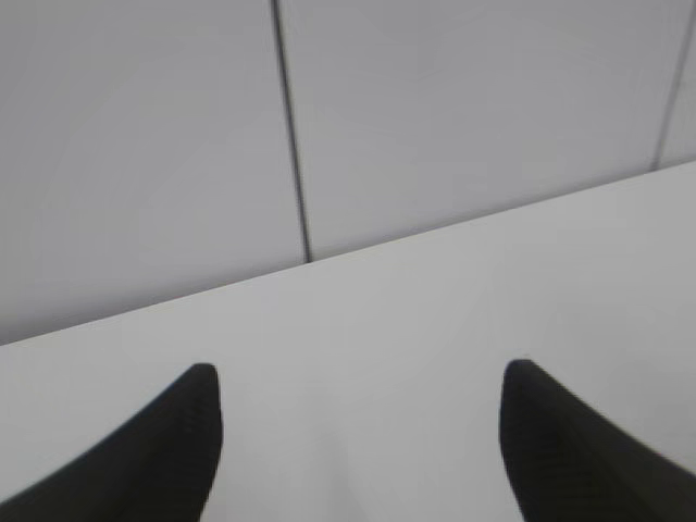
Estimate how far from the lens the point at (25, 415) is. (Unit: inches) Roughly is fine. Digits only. 15
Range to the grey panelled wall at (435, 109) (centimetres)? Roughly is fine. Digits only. 51
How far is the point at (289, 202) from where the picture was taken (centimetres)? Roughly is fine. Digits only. 50
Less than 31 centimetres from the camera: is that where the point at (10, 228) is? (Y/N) N
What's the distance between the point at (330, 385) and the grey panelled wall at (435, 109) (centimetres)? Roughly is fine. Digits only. 28
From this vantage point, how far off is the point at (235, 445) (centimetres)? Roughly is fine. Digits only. 35
